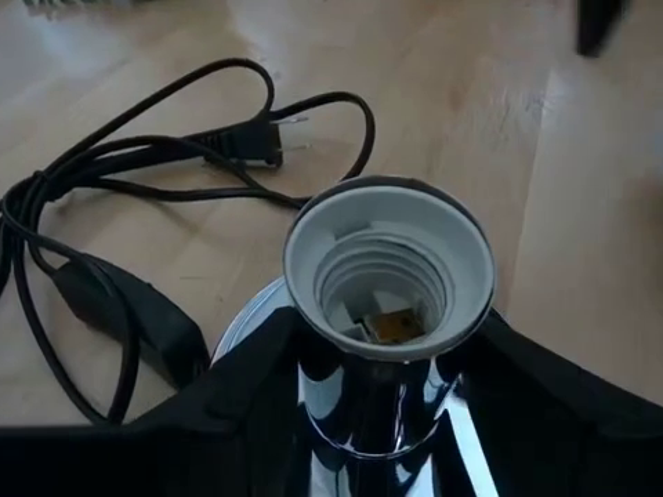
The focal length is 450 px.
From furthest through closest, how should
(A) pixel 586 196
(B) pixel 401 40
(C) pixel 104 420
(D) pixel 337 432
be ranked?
(B) pixel 401 40 > (A) pixel 586 196 > (C) pixel 104 420 > (D) pixel 337 432

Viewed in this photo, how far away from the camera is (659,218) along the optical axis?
0.538 ft

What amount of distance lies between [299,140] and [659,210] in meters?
0.148

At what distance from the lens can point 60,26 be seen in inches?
10.99

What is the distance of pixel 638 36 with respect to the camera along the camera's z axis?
241mm

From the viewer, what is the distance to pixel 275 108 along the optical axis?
0.218 m

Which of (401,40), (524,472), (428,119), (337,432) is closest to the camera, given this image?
(524,472)

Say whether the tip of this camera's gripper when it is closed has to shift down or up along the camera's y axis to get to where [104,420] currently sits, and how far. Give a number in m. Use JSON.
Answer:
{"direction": "down", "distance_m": 0.030}

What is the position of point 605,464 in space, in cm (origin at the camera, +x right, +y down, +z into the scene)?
(3.4, 2.6, 5.3)

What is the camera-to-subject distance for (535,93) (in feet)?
0.706

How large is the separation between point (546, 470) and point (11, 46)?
1.110ft

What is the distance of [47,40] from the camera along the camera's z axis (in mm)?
269

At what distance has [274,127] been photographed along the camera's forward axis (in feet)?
0.653

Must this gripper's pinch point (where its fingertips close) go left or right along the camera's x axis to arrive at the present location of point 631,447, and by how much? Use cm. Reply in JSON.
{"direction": "right", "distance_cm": 2.2}

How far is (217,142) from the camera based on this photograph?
0.196 meters

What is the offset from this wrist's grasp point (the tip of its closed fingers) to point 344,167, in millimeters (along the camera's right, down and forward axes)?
(-6, -54, 81)

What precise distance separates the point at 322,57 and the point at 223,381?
0.214 metres

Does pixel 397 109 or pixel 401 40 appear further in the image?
pixel 401 40

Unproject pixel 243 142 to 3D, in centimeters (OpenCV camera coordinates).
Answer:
(-3.8, -4.6, 19.6)

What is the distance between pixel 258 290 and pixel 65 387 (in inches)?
2.56

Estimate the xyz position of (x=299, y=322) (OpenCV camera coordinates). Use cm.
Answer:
(-0.7, 1.5, 9.2)

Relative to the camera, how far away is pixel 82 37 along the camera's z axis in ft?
0.883

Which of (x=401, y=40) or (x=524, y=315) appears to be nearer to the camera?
(x=524, y=315)

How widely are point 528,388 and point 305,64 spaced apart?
212mm

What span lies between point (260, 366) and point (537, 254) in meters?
0.119

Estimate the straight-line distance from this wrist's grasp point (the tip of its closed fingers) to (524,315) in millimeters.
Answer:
61

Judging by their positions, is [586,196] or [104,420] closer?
[104,420]
